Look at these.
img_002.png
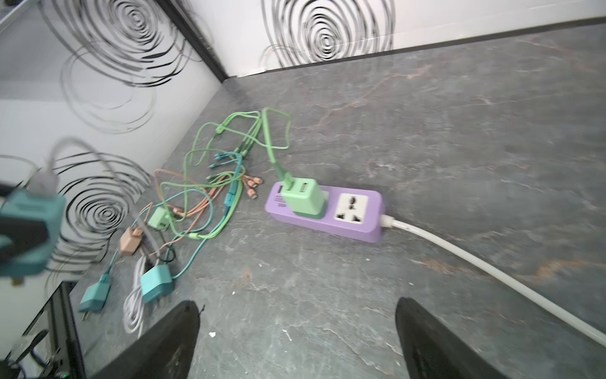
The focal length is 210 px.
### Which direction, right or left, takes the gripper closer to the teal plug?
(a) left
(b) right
a

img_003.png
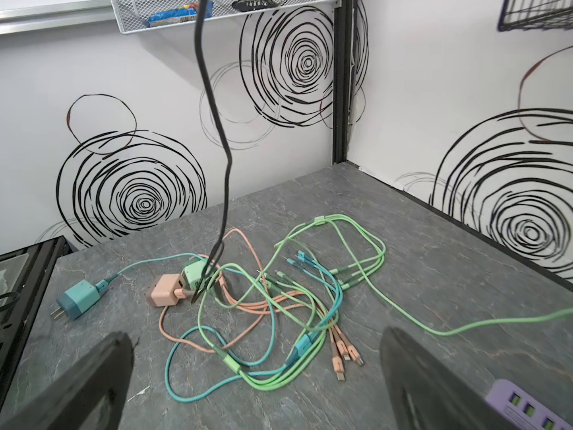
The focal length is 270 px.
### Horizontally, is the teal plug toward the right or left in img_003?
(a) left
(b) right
a

